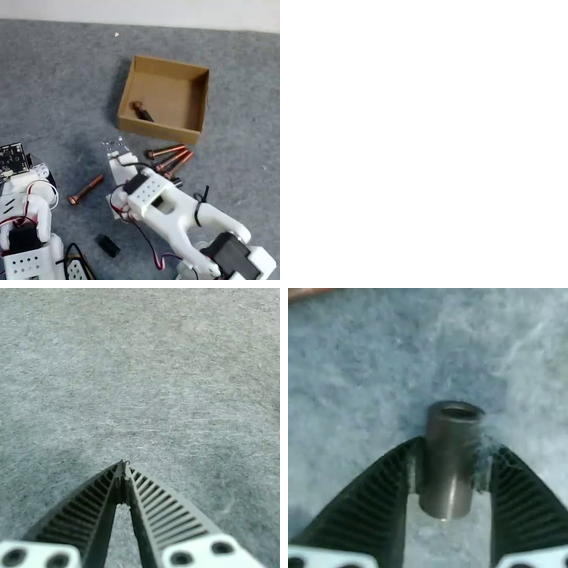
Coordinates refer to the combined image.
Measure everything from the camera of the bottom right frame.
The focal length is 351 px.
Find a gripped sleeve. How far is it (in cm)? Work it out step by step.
Location: (452, 428)
Opposite edges: (442, 520), (457, 402)
Size in the image = sqrt((457 - 442)^2 + (520 - 402)^2) = 119 px
Physical size ≈ 3.7 cm
Depth = focal length * physical size / size in the image = 351 * 3.7 / 119 = 10.9 cm
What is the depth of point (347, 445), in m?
0.118
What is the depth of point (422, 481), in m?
0.111
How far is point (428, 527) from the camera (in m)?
0.128
